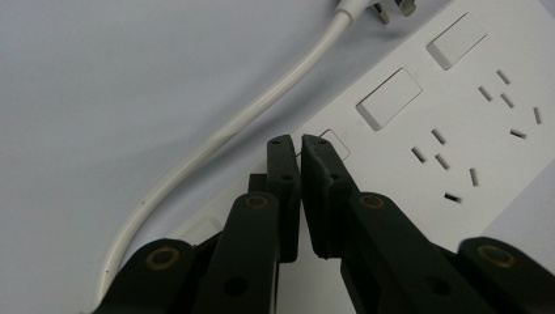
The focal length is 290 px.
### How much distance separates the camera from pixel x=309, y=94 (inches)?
5.7

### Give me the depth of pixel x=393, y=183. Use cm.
11.8

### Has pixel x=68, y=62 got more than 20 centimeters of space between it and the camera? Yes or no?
no

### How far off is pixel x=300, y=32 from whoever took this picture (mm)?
148

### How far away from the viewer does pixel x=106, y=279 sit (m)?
0.120

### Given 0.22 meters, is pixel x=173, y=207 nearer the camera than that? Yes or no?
yes

